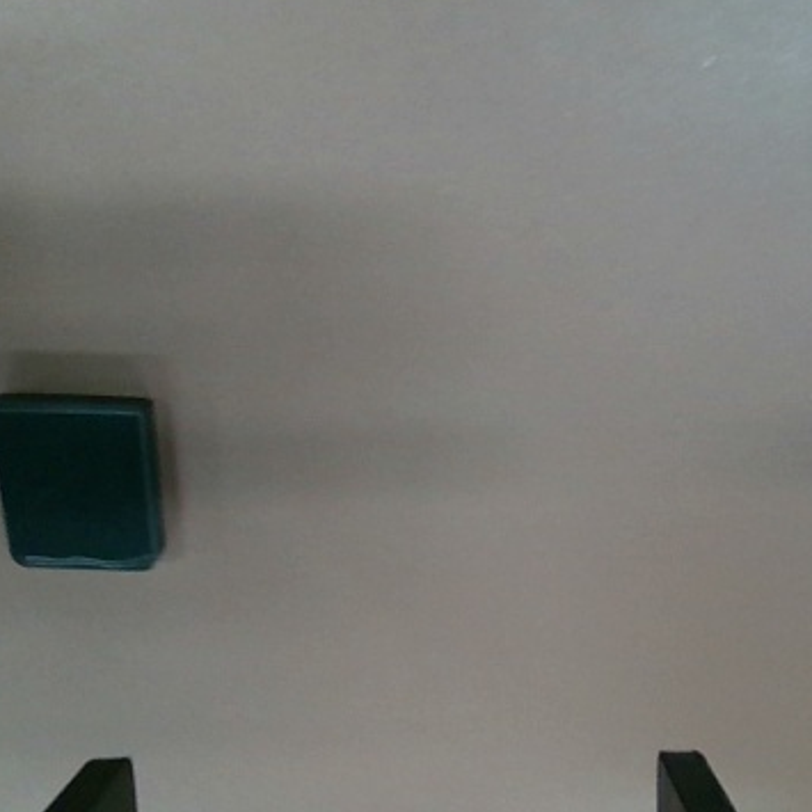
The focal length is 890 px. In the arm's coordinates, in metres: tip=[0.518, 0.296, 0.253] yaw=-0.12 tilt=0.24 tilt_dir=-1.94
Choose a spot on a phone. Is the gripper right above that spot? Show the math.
Phone: pixel (74, 481)
Spot straight below the gripper: (458, 393)
Gap right in the picture ≈ -0.174 m
Gap up in the picture ≈ -0.035 m
Picture right, in the arm's axes = (cos(yaw), sin(yaw)) = (cos(-0.12), sin(-0.12)) = (0.993, -0.120)
Picture up, in the arm's axes = (-sin(yaw), cos(yaw)) = (0.120, 0.993)
Move = gap right × picture right + gap up × picture up = -0.174 × (0.993, -0.120) + (-0.035) × (0.120, 0.993) = (-0.177, -0.014) m
Goal = tip + move = (0.518, 0.296) + (-0.177, -0.014) = (0.341, 0.282) m
Length of the move = √((-0.177)² + (-0.014)²) = 0.178 m
Lined up (within 0.02 m)? 0.178 ≥ 0.02, so no
